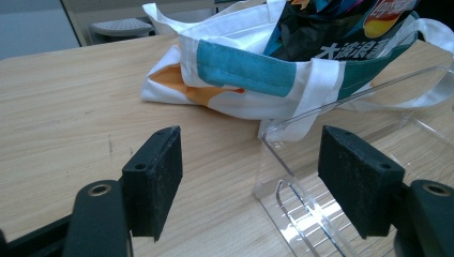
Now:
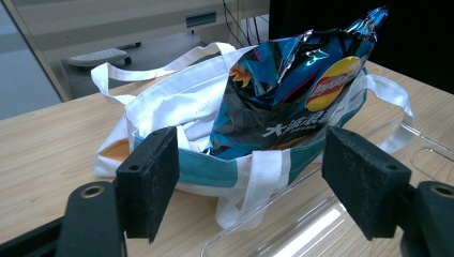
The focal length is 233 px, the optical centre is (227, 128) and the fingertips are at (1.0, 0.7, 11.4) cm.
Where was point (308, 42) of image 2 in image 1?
out of view
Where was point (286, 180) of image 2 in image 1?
[335, 97]
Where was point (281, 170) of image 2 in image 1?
[336, 80]
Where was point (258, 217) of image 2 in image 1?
[307, 125]
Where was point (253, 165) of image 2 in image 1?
[311, 69]
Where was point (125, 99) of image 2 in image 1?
[177, 27]
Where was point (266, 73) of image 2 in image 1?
out of view
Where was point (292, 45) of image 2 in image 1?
out of view
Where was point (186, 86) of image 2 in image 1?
[230, 30]
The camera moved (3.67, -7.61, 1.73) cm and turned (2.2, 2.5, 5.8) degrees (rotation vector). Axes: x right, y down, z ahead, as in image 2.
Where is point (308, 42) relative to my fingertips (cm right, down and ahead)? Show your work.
Same point in image 1: out of view, so can't triangulate
Depth ≈ 16.1 cm
Right of the camera = (x − centre x) × depth ÷ focal length = (308 − 227) × 16.1 ÷ 233 = 5.6 cm
Down from the camera = (y − centre y) × depth ÷ focal length = (42 − 128) × 16.1 ÷ 233 = -5.9 cm
Offset = (right, down, depth) − fingertips = (5.6, -5.9, 16.1) − (1.0, 0.7, 11.4) = (4.6, -6.6, 4.7) cm
Between the fingers? no
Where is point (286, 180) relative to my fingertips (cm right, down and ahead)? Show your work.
Same point in image 1: (335, 97)
Lens distortion: small
Without the rotation = (335, 97) rotated by (-2.2, -2.5, -5.8) degrees = (319, 97)
Parallax in y = 97 − 180 = -83 px
Pixels from centre = 97 − 128 = -31 px
Depth = (focal length × move down − pixels from centre × move ahead) ÷ parallax = (233 × (-7.61) − (-31) × 1.73) ÷ (-83) = (-1773.13 − (-53.63)) ÷ (-83) = -1719.5 ÷ (-83) = 20.7 cm
Right of the camera = (x − centre x) × depth ÷ focal length = (286 − 227) × 20.7 ÷ 233 = 5.2 cm
Down from the camera = (y − centre y) × depth ÷ focal length = (180 − 128) × 20.7 ÷ 233 = 4.6 cm
Offset = (right, down, depth) − fingertips = (5.2, 4.6, 20.7) − (1.0, 0.7, 11.4) = (4.2, 3.9, 9.3) cm
Between the fingers? no
